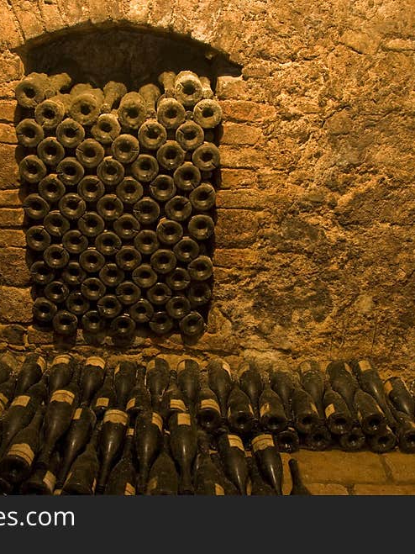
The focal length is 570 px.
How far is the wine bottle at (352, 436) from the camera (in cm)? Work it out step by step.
Edge pixels: (354, 424), (354, 451)
True size ≈ 14.4 cm
Size in the image = 451 - 424 = 27 px
Depth = focal length * true size / size in the image = 570 * 14.4 / 27 = 304.0 cm
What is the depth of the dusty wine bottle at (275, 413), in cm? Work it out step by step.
Edge pixels: (265, 388), (277, 432)
True size ≈ 23.6 cm
Size in the image = sqrt((277 - 265)^2 + (432 - 388)^2) = 46 px
Depth = focal length * true size / size in the image = 570 * 23.6 / 46 = 292.4 cm
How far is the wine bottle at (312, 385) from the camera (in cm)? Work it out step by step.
Edge pixels: (305, 362), (323, 415)
True size ≈ 31.5 cm
Size in the image = sqrt((323 - 305)^2 + (415 - 362)^2) = 56 px
Depth = focal length * true size / size in the image = 570 * 31.5 / 56 = 320.6 cm
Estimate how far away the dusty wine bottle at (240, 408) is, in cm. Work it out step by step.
Edge pixels: (235, 386), (250, 434)
True size ≈ 25.8 cm
Size in the image = sqrt((250 - 235)^2 + (434 - 386)^2) = 50 px
Depth = focal length * true size / size in the image = 570 * 25.8 / 50 = 294.1 cm
